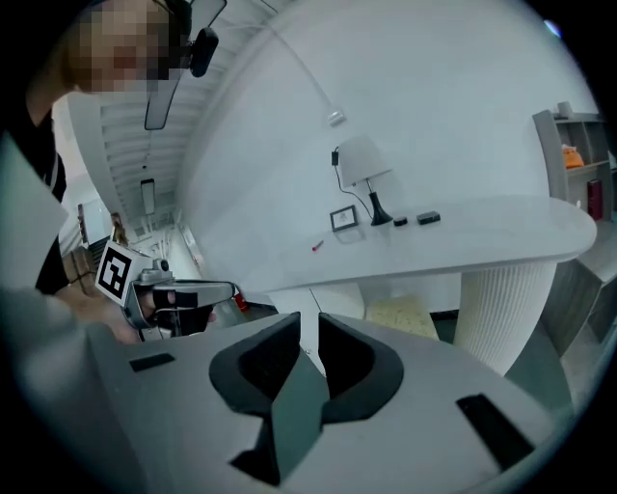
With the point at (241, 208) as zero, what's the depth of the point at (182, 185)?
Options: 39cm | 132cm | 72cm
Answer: 72cm
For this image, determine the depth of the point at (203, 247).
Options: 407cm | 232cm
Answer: 232cm
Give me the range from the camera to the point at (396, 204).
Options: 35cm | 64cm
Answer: 64cm
